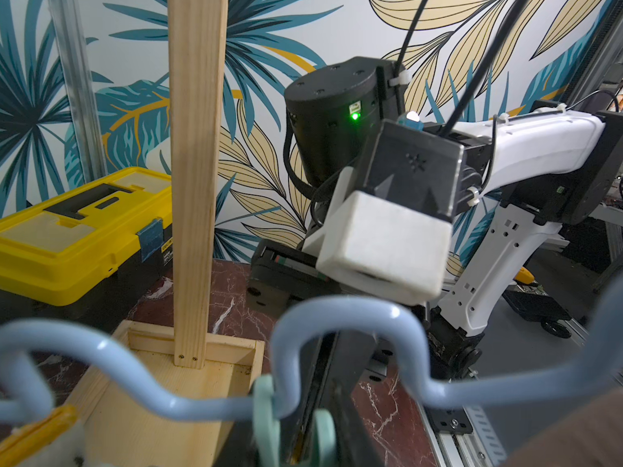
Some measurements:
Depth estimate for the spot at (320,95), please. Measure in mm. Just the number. 153
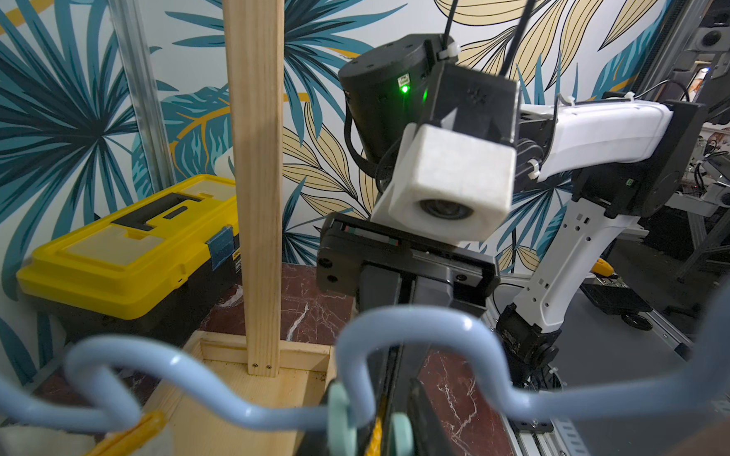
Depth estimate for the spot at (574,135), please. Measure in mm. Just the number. 268
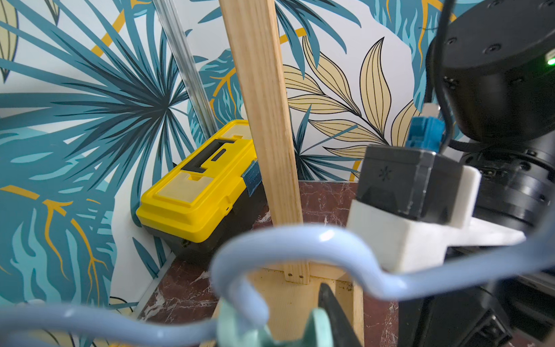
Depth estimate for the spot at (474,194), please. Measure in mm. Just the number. 92
